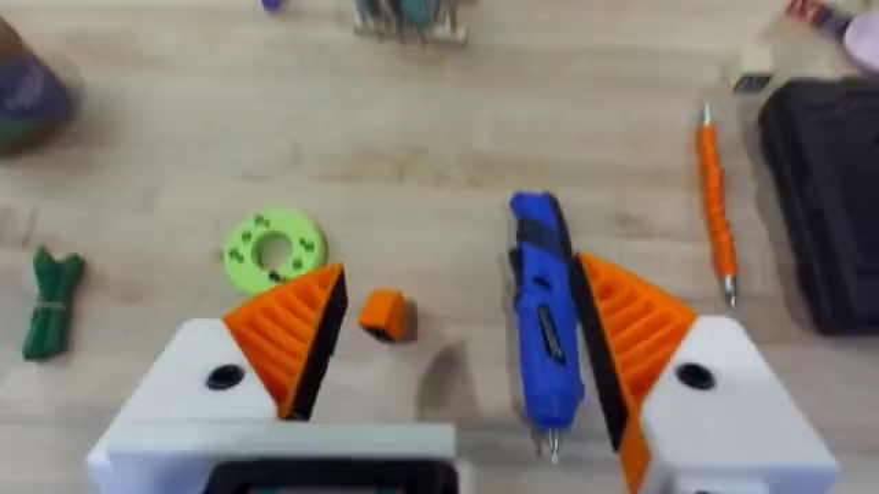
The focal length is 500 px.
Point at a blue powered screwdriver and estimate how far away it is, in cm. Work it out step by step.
Pixel: (541, 255)
Endpoints: (536, 193), (558, 457)
Apparent size = √((558 − 536)² + (457 − 193)²) = 265 px
True size ≈ 21.9 cm
Distance = focal length × true size / apparent size = 500 × 21.9 / 265 = 41.3 cm
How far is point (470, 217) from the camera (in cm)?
47.8
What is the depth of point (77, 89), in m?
0.56
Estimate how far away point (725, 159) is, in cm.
48.8
